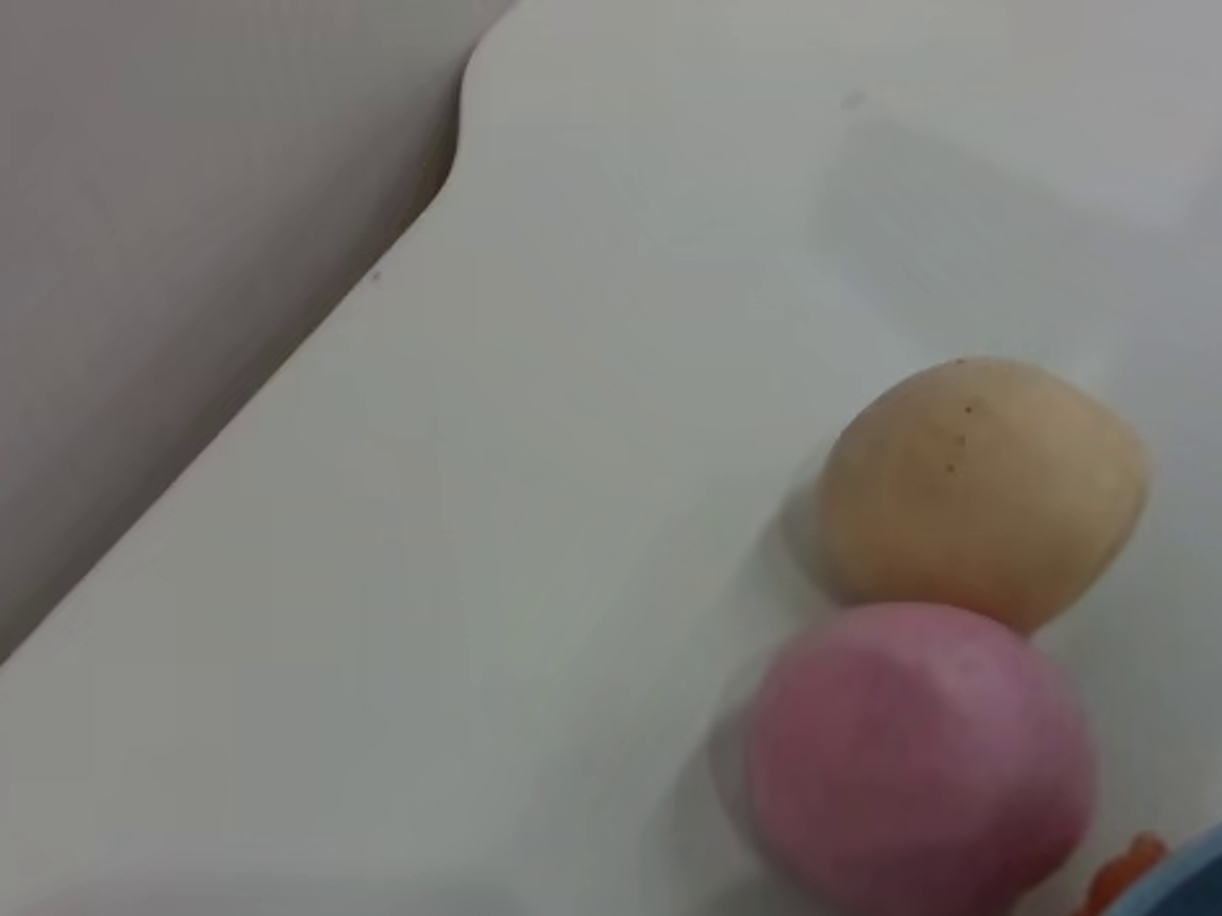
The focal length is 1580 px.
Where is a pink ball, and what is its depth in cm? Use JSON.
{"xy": [919, 764], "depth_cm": 28.1}
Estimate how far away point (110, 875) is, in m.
0.325
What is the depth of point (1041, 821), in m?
0.282
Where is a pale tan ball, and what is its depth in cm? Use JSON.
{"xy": [984, 491], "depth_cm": 30.8}
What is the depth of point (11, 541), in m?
0.375
